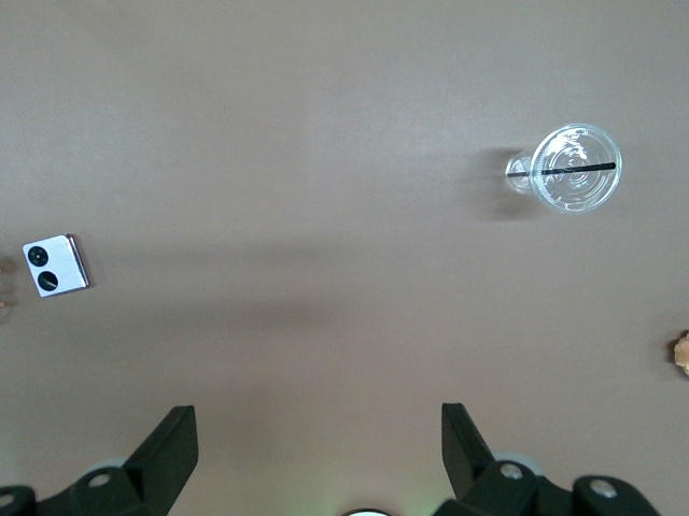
> Which one is deeper in the image, the point at (607, 337) or the point at (116, 489)?
The point at (607, 337)
> From the viewpoint of this shot, is the point at (500, 203) under 30 cm away?
No
> How much distance separates the camera from the point at (98, 399)? No need to be exact.
Roughly 68 cm
> For this image, determine the depth of the point at (587, 495). No need to be exact.
Roughly 9 cm
> Please report the distance between the lens and the point at (336, 463). No need to be exact.
Roughly 68 cm
> Tell me the distance between the point at (98, 399) and the point at (116, 489). No need to be exact.
Roughly 71 cm
> What is the distance between the camera and the point at (197, 385)? No need to be exact.
Roughly 67 cm
